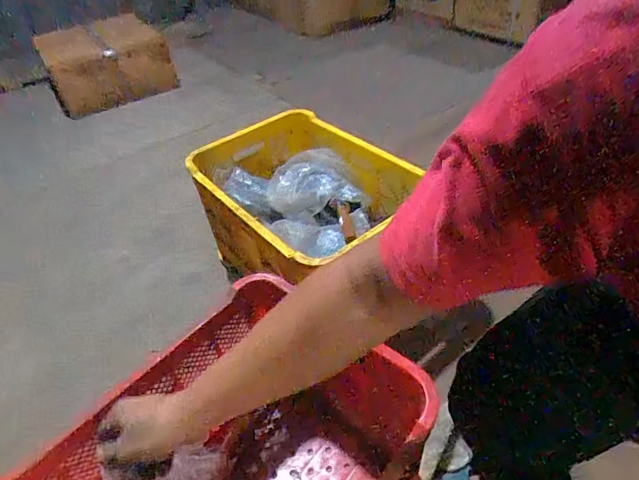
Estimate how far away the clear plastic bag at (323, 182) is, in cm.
97.7
